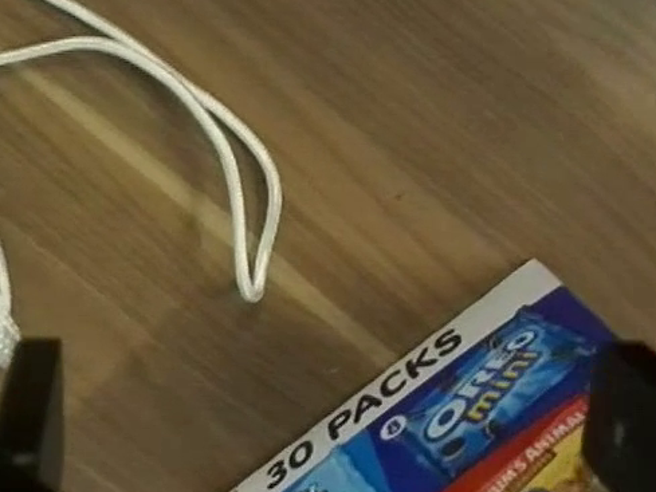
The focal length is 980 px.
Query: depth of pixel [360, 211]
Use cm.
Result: ~51.0 cm
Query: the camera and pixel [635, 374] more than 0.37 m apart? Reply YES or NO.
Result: NO
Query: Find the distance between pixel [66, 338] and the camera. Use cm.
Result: ~51.2 cm
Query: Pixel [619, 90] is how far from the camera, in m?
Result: ~0.508 m
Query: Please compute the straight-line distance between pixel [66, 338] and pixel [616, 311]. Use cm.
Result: ~29.0 cm
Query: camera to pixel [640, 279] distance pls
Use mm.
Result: ~547 mm
